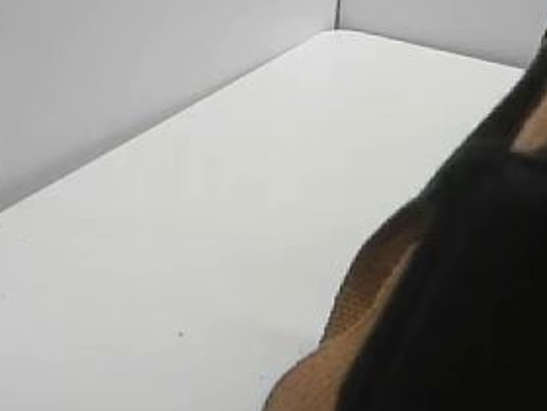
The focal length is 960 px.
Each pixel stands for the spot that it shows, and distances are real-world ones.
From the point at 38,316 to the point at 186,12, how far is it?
26.7 centimetres

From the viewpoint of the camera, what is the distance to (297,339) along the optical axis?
408 millimetres

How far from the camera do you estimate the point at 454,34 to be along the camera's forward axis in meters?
0.813

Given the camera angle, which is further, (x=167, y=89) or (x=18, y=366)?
(x=167, y=89)

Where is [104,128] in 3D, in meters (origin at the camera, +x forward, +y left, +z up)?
(0.571, 0.097, 0.044)

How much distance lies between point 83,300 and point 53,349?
38 mm

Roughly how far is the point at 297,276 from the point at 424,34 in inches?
16.70

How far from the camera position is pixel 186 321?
1.362 feet

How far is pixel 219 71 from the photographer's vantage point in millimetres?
673

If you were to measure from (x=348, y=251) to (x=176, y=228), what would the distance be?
0.088 meters

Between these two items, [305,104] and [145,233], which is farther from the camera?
[305,104]

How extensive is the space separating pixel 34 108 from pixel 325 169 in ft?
0.547

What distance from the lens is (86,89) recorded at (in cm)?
54.7

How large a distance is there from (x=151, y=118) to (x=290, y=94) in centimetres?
11.7

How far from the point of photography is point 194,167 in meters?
0.562

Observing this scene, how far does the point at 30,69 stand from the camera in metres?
0.503

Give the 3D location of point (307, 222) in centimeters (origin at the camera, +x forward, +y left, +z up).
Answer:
(50.8, -1.8, -0.9)

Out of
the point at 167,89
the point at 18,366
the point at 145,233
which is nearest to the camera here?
the point at 18,366

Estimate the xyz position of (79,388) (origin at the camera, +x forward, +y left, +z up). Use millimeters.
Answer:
(369, 74, -70)

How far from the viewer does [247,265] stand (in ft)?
1.521

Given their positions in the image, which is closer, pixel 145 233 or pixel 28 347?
pixel 28 347

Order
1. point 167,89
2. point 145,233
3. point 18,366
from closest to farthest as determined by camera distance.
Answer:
point 18,366, point 145,233, point 167,89

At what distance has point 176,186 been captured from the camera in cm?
53.6
